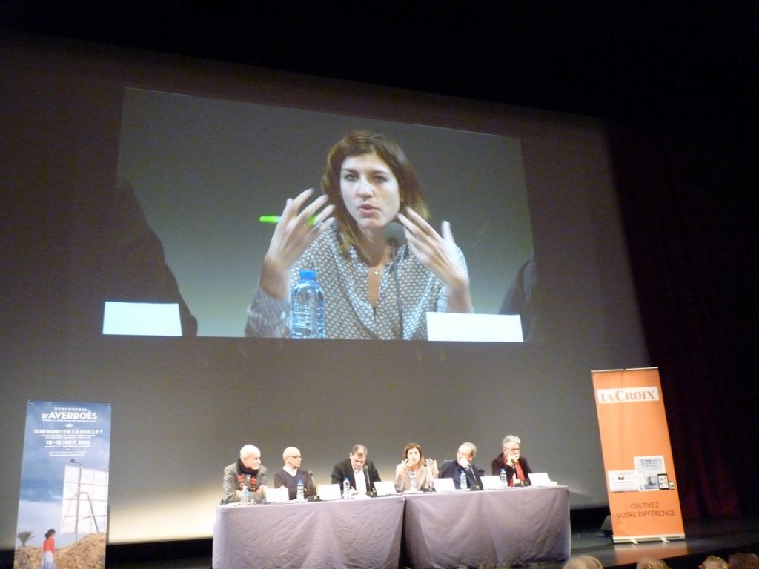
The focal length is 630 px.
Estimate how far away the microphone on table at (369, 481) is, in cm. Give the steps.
Opposite edges: (366, 462), (370, 495)
Actual size ≈ 20.0 cm
Size in pixels = sqrt((370 - 366)^2 + (495 - 462)^2) = 33 px
Distance from the camera = focal length * actual size / size in pixels = 630 * 20.0 / 33 = 381.8 cm
